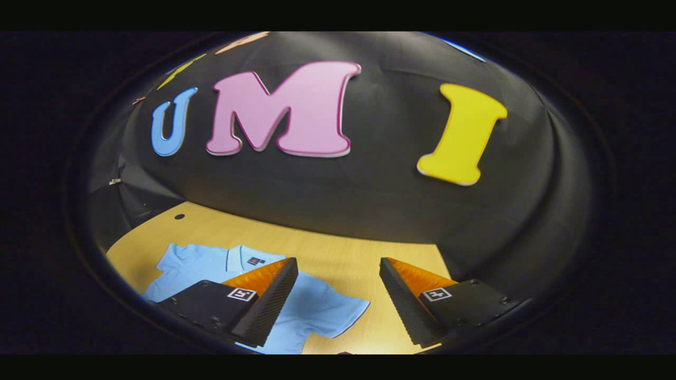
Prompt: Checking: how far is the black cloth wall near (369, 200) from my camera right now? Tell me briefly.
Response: The black cloth wall near (369, 200) is at a depth of 15.7 in.

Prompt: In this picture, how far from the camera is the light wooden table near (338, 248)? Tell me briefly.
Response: The depth of the light wooden table near (338, 248) is 19.0 in.

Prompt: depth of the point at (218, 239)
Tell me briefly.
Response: The point at (218, 239) appears at a camera distance of 15.4 in.

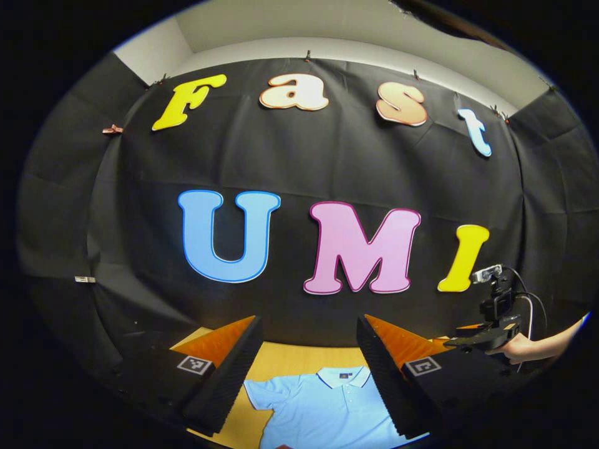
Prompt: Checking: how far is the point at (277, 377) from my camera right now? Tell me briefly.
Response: The point at (277, 377) is at a depth of 17.9 in.

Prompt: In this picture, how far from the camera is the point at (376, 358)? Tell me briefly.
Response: The depth of the point at (376, 358) is 3.3 in.

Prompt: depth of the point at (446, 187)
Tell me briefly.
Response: The point at (446, 187) appears at a camera distance of 21.7 in.

